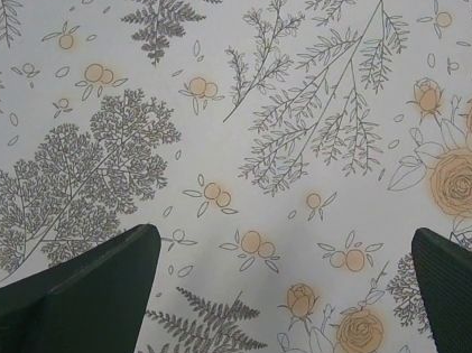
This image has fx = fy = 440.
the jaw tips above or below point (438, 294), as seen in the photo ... above
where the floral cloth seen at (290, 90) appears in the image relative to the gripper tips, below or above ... above
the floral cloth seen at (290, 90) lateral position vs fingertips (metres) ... right 0.003
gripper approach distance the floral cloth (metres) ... 0.122
